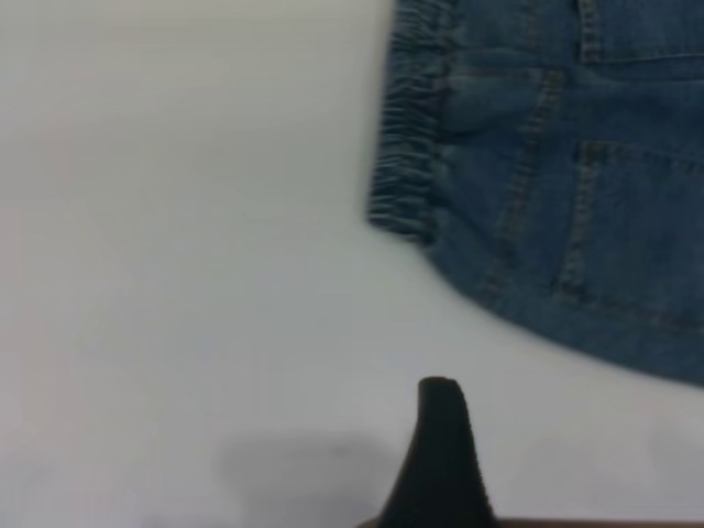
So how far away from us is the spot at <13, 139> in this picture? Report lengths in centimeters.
around 40.9 cm

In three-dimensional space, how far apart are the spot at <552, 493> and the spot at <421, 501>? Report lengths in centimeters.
around 34.8 cm

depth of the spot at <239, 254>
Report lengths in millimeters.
around 410 mm

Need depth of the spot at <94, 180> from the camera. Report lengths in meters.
around 0.408 m

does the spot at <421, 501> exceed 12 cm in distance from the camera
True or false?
false

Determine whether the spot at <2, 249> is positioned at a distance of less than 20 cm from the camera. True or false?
false

